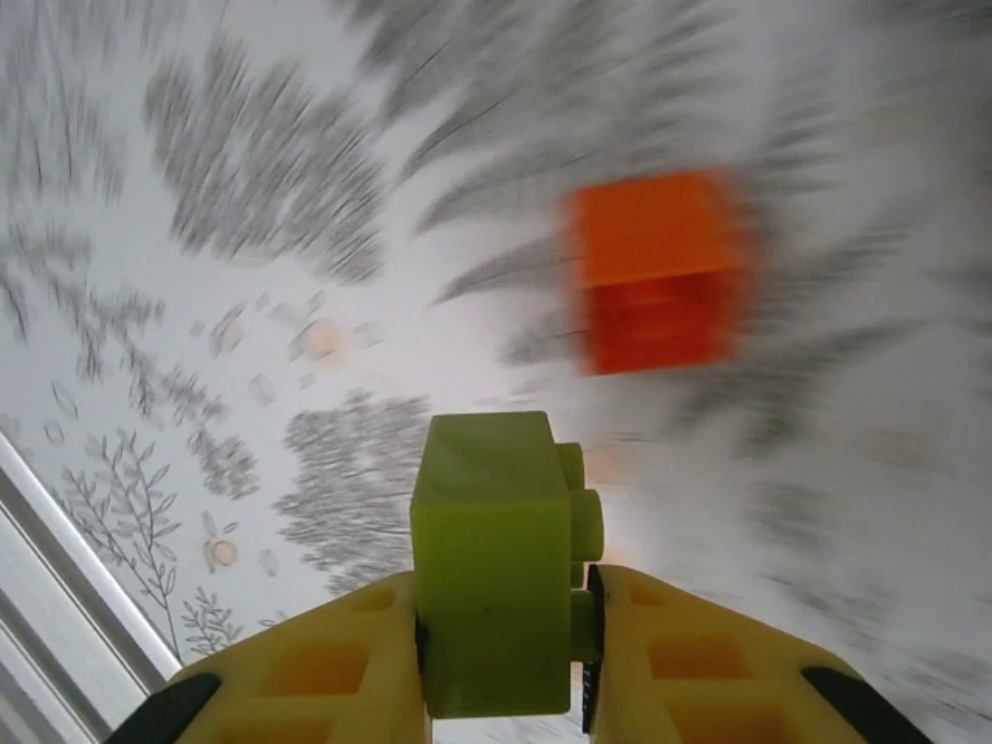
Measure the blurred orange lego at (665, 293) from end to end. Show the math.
True size ≈ 4.2 cm
Edges: (650, 177), (676, 367)
Size in pixels = √((676 - 650)² + (367 - 177)²) = 192 px
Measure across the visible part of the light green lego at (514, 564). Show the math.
True size ≈ 2.4 cm
Edges: (414, 568), (583, 562)
Size in pixels = √((583 - 414)² + (568 - 562)²) = 169 px
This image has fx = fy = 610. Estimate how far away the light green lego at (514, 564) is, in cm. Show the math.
Distance from the camera = focal length × true size / size in pixels = 610 × 2.4 / 169 = 8.7 cm
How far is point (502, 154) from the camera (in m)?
0.145
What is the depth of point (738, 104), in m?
0.136
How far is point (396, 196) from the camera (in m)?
0.151
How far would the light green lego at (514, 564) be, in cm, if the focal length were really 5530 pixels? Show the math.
Distance from the camera = focal length × true size / size in pixels = 5530 × 2.4 / 169 = 78.5 cm
